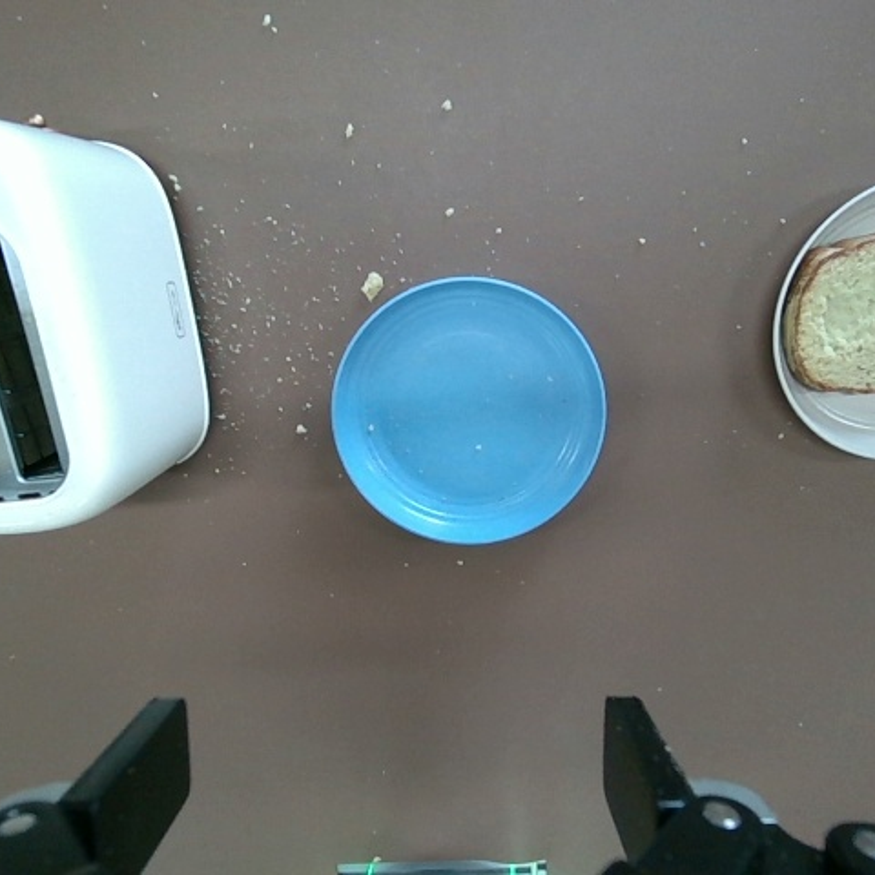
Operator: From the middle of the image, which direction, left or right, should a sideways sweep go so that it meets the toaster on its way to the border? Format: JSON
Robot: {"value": "left"}
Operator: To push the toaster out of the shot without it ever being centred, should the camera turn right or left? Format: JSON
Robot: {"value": "right"}
